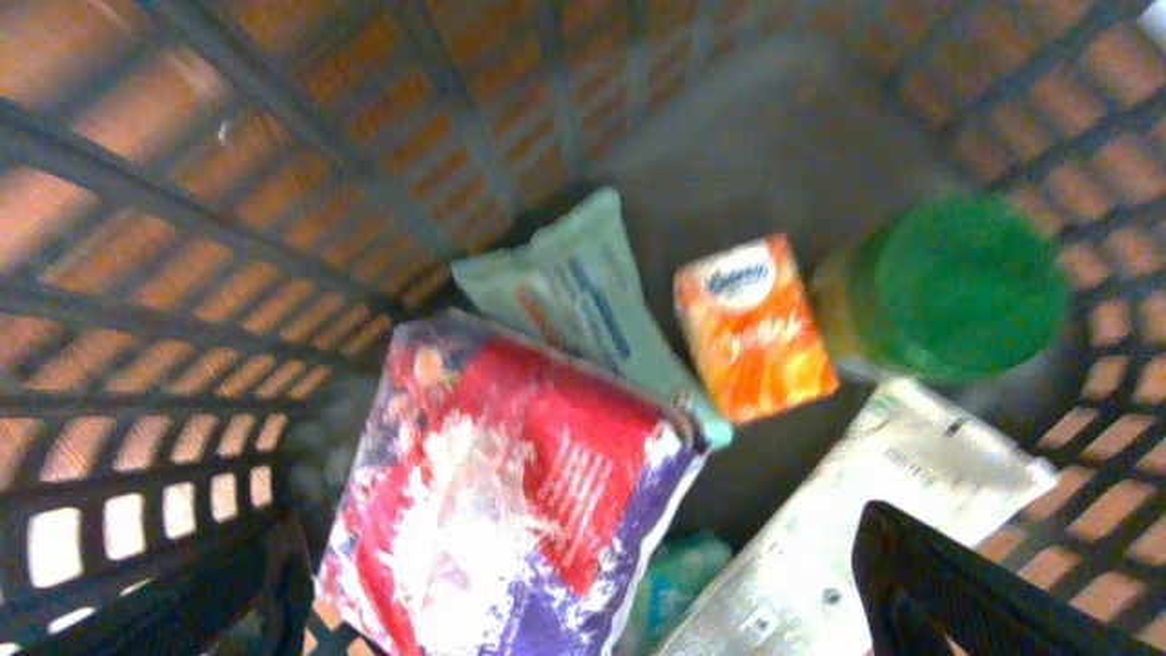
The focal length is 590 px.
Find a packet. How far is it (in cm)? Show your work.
Location: (742, 308)
Endpoints: (722, 251), (781, 410)
Span in the image = √((781 − 722)² + (410 − 251)²) = 170 px
Physical span ≈ 7.6 cm
Distance = focal length × physical span / span in the image = 590 × 7.6 / 170 = 26.4 cm
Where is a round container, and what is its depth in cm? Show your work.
Location: (940, 297)
Endpoints: (911, 210), (967, 379)
Span in the image = √((967 − 911)² + (379 − 210)²) = 178 px
Physical span ≈ 6.3 cm
Distance = focal length × physical span / span in the image = 590 × 6.3 / 178 = 20.9 cm
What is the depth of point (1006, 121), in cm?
24.5
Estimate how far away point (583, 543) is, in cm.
19.5
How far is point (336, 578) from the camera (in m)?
0.24
